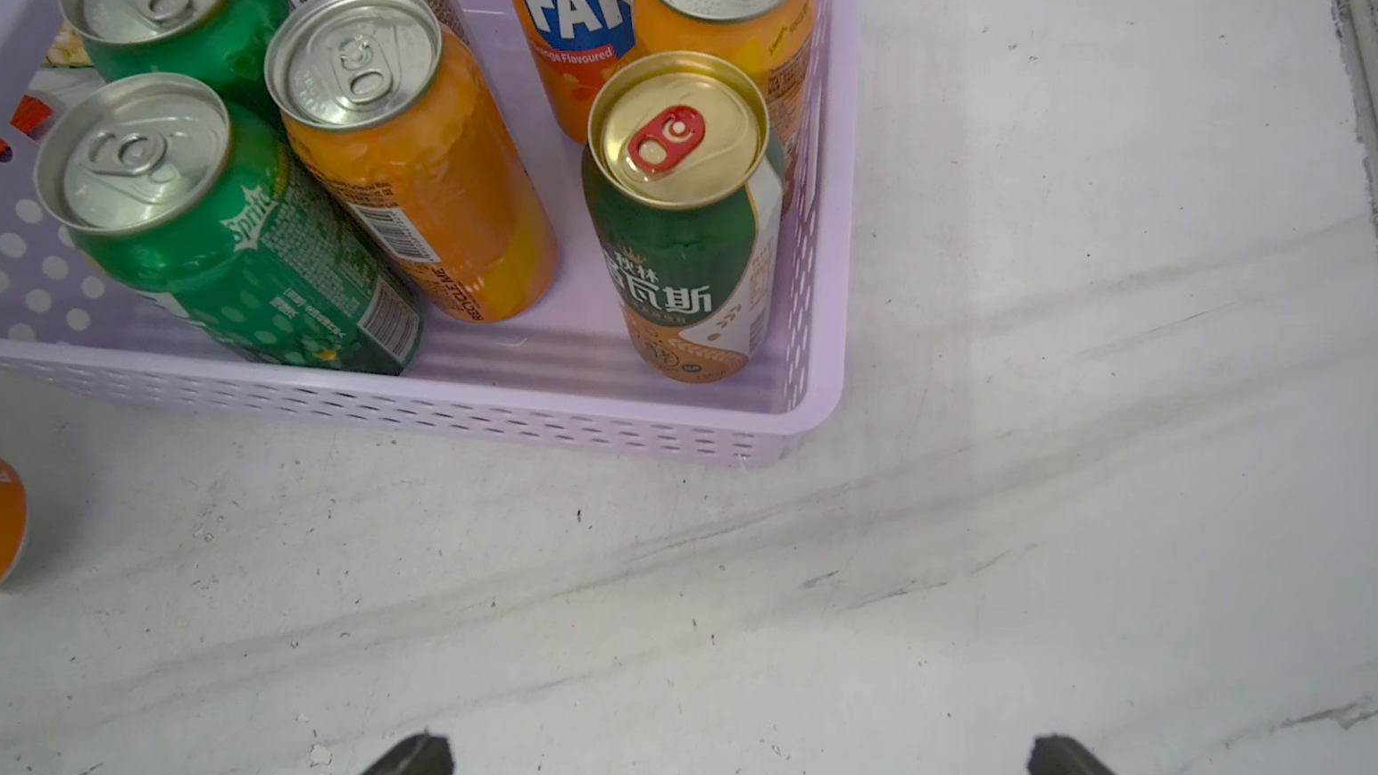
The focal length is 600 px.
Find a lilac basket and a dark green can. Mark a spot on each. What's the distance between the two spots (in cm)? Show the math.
Lilac basket: pixel (545, 365), depth ≈ 28.2 cm
Dark green can: pixel (177, 190), depth ≈ 17.3 cm
Offset across the image ≈ 8.0 cm
Depth offset = 28.2 - 17.3 = 10.9 cm
Straight-line distance = sqrt(offset across the image^2 + depth offset^2) = sqrt(8.0^2 + 10.9^2) = 13.5 cm
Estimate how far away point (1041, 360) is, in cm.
28.5
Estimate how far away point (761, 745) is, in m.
0.236
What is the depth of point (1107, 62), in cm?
33.8
